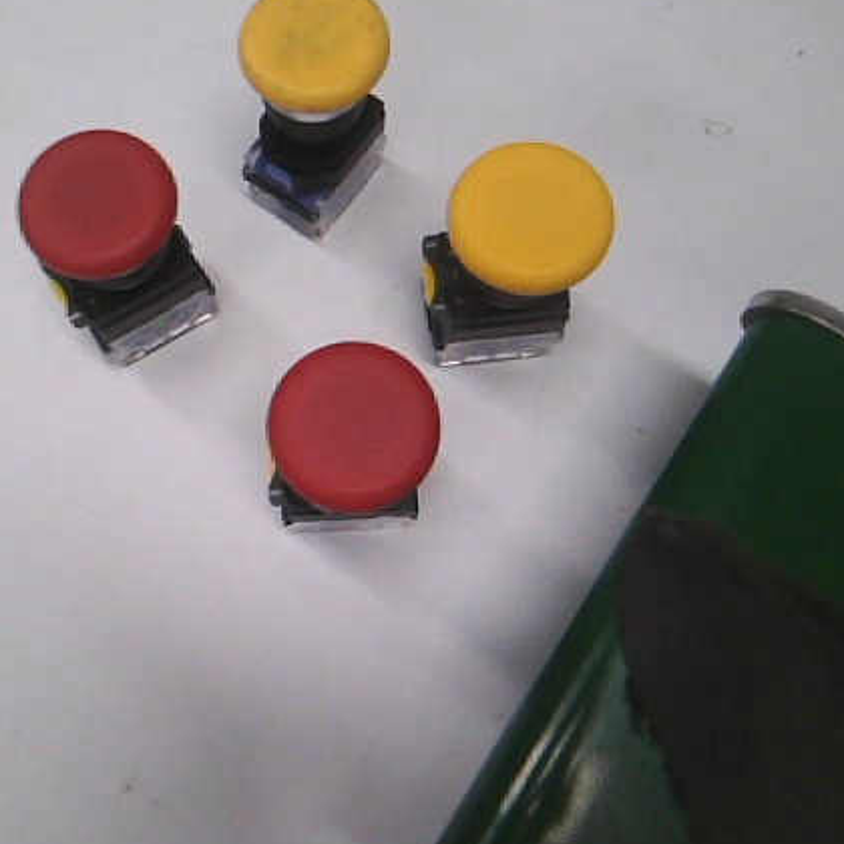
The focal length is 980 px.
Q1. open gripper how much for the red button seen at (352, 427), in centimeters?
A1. 3.7 centimeters

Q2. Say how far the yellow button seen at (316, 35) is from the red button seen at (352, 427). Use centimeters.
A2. 10.0 centimeters

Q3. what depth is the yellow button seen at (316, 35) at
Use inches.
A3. 9.6 inches

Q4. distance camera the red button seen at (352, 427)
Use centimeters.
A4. 21.5 centimeters

